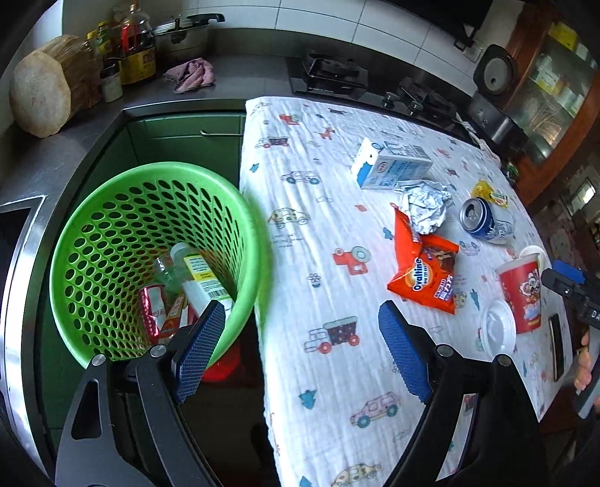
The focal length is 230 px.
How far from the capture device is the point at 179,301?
319 mm

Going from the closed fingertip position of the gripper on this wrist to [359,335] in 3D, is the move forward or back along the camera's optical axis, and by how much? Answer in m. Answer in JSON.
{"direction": "forward", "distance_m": 0.073}

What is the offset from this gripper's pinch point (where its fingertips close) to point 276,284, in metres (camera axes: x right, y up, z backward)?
(-0.024, -0.005, -0.086)

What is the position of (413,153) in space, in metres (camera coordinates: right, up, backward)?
(0.156, 0.124, -0.281)

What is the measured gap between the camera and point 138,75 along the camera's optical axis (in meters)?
0.408

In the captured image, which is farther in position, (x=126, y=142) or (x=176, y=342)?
(x=126, y=142)

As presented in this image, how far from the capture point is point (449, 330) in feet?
0.722

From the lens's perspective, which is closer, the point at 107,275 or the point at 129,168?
the point at 107,275

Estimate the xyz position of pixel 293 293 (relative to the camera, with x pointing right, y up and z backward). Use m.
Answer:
(-0.009, -0.049, -0.214)

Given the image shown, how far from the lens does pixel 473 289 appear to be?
0.259m

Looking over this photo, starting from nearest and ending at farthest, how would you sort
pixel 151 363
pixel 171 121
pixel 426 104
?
pixel 151 363
pixel 171 121
pixel 426 104

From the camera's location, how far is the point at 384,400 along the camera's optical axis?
17.1 centimetres

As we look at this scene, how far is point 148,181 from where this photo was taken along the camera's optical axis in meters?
0.254

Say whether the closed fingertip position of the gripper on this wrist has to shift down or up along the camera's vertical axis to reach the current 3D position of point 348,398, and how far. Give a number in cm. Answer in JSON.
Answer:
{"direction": "down", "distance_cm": 10.5}

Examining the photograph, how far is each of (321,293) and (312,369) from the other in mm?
74

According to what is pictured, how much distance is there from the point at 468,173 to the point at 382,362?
19.56 inches

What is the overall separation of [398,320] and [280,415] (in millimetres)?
140

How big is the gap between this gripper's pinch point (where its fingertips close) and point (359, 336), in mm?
106

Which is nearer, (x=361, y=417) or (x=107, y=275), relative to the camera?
(x=361, y=417)

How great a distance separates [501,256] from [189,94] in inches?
29.50

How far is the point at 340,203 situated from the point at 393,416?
254 mm

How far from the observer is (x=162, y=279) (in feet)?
1.154

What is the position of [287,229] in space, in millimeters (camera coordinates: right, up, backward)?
(-16, 13, -251)

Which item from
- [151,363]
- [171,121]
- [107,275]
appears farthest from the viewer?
[171,121]

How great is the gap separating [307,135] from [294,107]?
0.101 meters

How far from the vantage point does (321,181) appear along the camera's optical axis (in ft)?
0.992

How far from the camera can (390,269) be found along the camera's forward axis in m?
0.249
